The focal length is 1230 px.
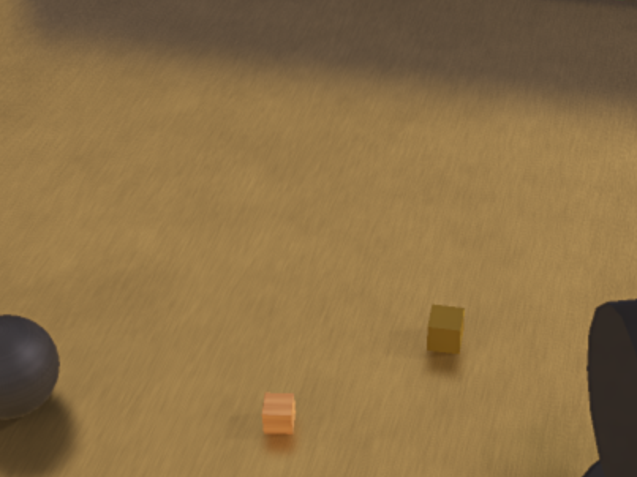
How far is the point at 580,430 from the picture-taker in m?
0.776

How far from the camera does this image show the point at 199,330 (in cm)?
85.8

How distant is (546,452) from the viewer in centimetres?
76.3

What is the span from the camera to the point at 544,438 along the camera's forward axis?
30.40 inches

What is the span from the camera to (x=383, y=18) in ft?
3.851
